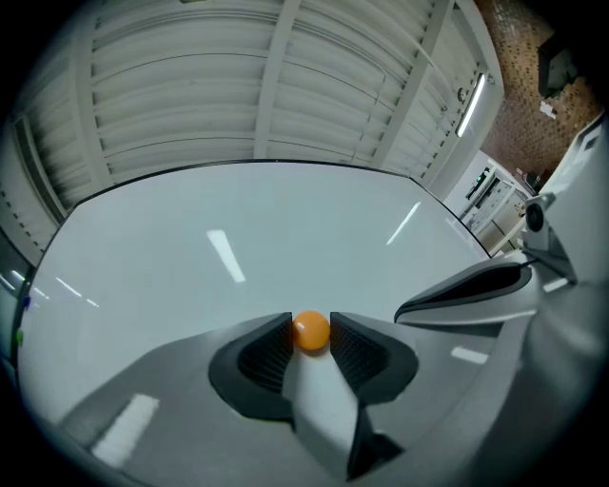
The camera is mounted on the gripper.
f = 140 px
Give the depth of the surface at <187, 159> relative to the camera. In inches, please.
Somewhere near 39.0 inches.
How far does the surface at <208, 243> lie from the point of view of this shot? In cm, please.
12.9 centimetres or so.
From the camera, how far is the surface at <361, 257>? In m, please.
About 0.157 metres from the camera.
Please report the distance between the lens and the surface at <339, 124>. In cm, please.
I'd estimate 125.0 centimetres.
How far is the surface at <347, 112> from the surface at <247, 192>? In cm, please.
Around 168.5 centimetres, point to point.
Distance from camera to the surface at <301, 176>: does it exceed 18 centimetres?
Yep
